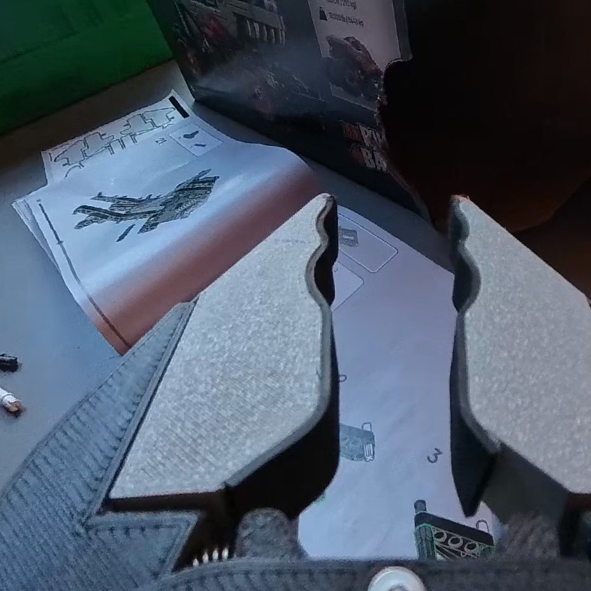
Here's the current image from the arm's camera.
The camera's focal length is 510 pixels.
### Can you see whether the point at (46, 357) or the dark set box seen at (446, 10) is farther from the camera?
point at (46, 357)

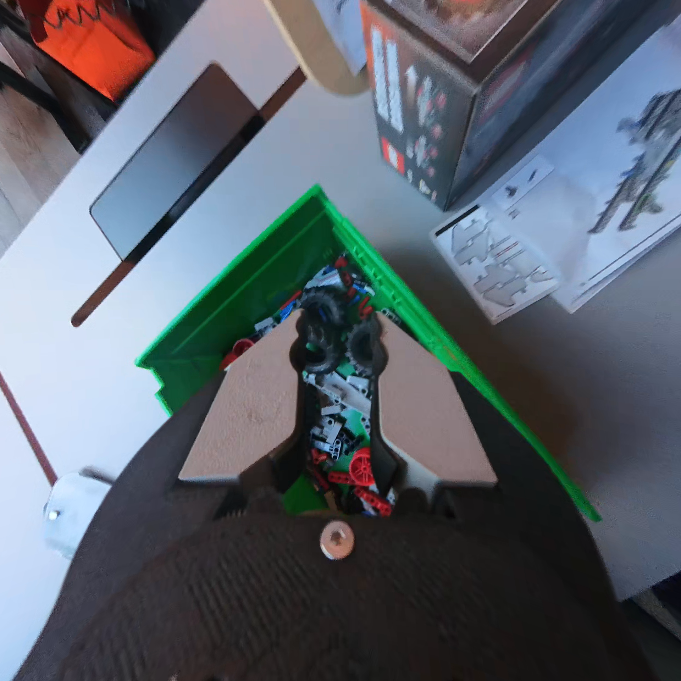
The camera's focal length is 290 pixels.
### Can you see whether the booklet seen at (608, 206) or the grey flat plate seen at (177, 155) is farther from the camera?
grey flat plate

